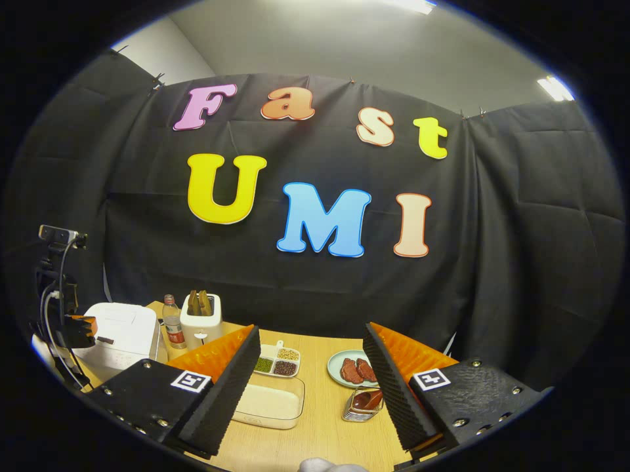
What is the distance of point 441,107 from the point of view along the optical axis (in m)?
0.858

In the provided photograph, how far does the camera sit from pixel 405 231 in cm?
81.8

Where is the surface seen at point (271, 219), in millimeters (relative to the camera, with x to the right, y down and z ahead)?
(-163, -69, 777)

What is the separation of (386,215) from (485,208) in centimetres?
53.6

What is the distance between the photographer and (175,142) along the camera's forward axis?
0.716 m

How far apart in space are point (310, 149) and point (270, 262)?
1.741 feet

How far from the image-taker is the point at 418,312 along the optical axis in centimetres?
82.5

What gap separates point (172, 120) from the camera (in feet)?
2.313

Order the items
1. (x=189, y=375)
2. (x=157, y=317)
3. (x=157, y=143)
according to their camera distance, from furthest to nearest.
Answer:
1. (x=157, y=143)
2. (x=157, y=317)
3. (x=189, y=375)

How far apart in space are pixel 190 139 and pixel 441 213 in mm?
1186

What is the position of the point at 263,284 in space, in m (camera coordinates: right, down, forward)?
(-0.199, 0.212, 0.783)

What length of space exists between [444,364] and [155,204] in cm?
102.5

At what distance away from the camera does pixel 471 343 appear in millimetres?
602

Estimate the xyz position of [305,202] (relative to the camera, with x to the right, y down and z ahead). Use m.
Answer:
(-0.035, -0.142, 0.786)

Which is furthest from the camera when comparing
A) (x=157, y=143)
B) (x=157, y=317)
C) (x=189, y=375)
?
(x=157, y=143)

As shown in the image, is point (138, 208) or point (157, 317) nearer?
point (157, 317)

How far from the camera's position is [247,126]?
749 mm

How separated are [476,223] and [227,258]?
3.722ft

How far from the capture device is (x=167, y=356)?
36.7cm

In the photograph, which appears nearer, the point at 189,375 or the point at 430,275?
the point at 189,375

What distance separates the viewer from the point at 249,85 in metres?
0.741

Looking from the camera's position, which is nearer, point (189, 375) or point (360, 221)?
point (189, 375)

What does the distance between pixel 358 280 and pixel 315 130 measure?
0.717m
